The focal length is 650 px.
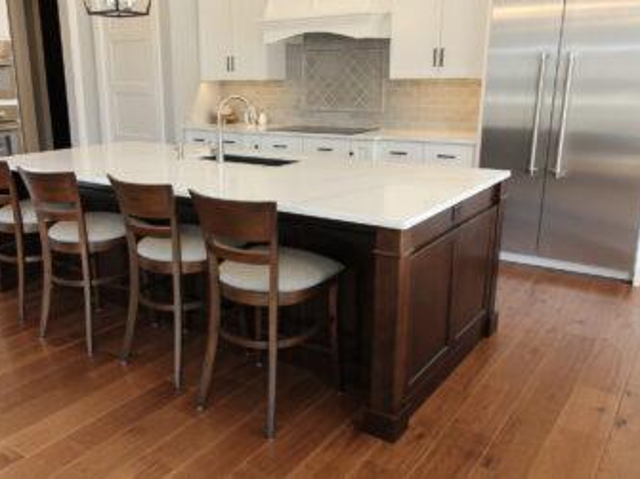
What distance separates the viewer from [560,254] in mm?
4634

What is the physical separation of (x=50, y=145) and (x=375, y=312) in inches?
259

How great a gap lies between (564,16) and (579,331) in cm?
197

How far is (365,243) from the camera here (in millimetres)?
2675

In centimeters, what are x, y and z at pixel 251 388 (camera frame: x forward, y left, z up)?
(283, 31, -65)

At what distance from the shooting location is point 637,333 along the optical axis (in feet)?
11.8

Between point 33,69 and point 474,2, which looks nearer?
point 474,2

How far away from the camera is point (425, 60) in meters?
4.91

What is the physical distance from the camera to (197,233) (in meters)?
3.01

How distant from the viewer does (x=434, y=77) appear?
4.91 meters

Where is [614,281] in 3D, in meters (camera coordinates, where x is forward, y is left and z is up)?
(4.47, -1.89, -0.27)

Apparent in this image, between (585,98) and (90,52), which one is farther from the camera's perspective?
(90,52)

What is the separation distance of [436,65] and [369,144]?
74 centimetres

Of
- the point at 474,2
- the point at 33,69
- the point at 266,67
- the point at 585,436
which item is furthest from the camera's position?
the point at 33,69

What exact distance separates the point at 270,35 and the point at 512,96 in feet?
6.85

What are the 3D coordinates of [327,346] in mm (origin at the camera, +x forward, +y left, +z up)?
(2916, -26, -478)

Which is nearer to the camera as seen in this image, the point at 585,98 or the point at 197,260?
the point at 197,260

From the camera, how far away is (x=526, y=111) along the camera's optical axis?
14.7 feet

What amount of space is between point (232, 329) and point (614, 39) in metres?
2.89

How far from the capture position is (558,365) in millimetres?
3182

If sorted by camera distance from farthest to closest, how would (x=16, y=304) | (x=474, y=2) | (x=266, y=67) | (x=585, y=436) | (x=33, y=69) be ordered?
(x=33, y=69)
(x=266, y=67)
(x=474, y=2)
(x=16, y=304)
(x=585, y=436)

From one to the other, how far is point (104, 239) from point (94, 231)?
0.26 ft

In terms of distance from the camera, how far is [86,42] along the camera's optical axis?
6.15m
